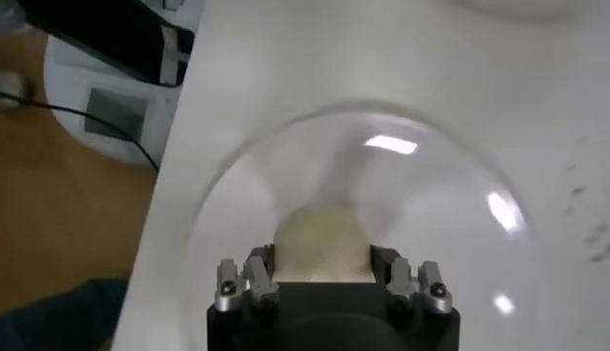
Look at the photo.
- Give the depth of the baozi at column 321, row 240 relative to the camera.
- About 23 centimetres.
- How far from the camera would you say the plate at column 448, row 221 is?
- About 30 centimetres.
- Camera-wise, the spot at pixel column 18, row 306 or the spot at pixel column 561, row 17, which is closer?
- The spot at pixel column 561, row 17.
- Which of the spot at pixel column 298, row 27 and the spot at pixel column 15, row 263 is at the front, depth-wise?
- The spot at pixel column 298, row 27.
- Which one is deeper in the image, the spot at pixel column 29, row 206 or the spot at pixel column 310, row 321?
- The spot at pixel column 29, row 206.
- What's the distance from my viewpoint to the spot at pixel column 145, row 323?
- About 30 centimetres.
